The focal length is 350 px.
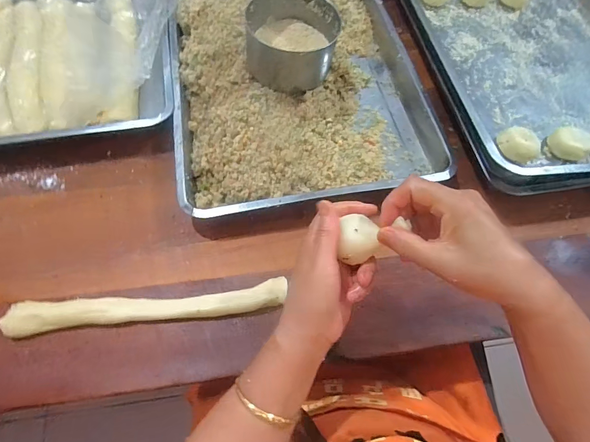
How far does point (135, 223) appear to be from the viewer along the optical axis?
0.498 meters

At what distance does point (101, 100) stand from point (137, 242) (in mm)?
237

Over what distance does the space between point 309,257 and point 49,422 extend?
41.65 inches

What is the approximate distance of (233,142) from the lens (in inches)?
19.03

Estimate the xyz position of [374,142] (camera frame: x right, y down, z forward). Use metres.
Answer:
(0.123, -0.123, 0.548)

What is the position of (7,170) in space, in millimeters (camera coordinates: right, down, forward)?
(-434, -77, 519)

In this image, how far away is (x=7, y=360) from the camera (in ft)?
1.321

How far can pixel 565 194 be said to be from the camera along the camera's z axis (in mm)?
522

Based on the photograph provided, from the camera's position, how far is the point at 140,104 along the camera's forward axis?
22.06 inches

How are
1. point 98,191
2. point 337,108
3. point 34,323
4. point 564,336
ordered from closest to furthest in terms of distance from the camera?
point 564,336
point 34,323
point 98,191
point 337,108

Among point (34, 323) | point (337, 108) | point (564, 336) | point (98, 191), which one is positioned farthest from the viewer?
point (337, 108)

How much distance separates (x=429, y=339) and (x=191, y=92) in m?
0.500

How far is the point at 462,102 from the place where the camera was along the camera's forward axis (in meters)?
0.495

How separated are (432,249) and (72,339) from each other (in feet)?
1.381

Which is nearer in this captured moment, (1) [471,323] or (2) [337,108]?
(1) [471,323]

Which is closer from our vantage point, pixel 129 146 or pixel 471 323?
pixel 471 323

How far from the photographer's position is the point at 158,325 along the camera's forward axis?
0.440 metres

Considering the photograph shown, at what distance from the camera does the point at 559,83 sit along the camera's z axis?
607 mm

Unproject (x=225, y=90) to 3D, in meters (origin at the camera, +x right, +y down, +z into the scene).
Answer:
(-0.112, -0.209, 0.554)

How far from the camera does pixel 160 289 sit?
458 millimetres

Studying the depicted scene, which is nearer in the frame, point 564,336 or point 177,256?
point 564,336

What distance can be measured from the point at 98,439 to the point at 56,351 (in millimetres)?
770

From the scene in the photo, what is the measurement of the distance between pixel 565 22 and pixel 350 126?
0.501 meters
